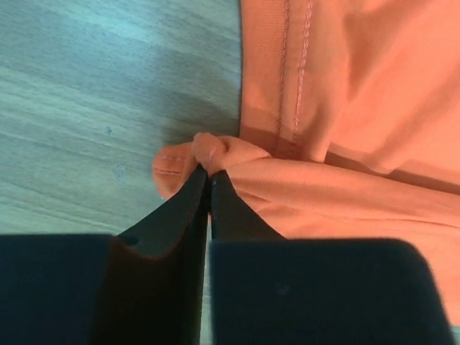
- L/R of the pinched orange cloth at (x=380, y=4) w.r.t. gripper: Right
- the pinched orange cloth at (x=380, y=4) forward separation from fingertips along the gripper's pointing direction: 0.049 m
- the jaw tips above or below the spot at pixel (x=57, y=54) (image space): Below
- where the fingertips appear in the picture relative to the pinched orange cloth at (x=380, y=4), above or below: Below
